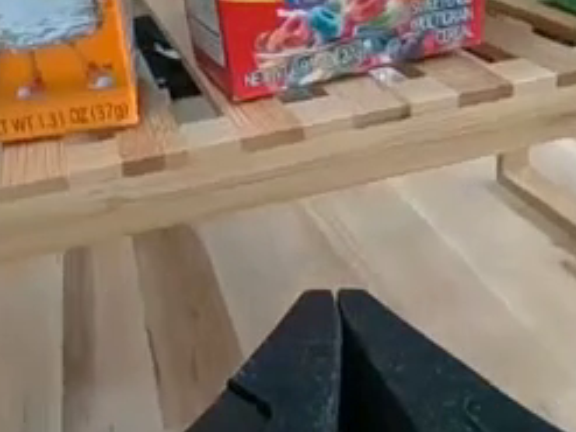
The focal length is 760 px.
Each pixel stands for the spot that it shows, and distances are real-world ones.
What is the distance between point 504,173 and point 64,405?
31.7 cm

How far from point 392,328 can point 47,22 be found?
0.116m

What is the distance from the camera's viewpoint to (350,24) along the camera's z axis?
19.3cm

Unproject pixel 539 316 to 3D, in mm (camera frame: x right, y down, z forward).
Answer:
(124, 49, 378)

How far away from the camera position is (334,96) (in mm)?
189

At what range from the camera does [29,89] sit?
0.174m

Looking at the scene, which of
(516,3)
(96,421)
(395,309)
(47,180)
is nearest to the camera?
(47,180)

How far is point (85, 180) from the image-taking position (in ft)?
0.545

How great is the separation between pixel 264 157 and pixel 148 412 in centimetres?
20.3

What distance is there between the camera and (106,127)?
0.601 feet

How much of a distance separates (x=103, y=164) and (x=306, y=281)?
0.269m

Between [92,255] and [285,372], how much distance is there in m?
0.420

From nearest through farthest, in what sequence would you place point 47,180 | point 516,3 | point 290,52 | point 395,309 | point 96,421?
point 47,180 < point 290,52 < point 516,3 < point 96,421 < point 395,309

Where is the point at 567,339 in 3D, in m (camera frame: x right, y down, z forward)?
(0.131, 0.058, 0.360)

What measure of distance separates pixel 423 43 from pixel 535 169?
343 mm

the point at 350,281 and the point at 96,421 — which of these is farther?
the point at 350,281

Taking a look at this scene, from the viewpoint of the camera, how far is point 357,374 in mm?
84

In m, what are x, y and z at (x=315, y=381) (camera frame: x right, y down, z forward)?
(0.003, 0.016, 0.075)

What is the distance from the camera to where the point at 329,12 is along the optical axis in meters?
0.190

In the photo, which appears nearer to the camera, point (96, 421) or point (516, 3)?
point (516, 3)

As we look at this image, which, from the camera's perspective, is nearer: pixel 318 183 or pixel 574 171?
pixel 318 183

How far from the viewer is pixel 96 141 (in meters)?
0.178

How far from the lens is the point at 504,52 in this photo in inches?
8.20
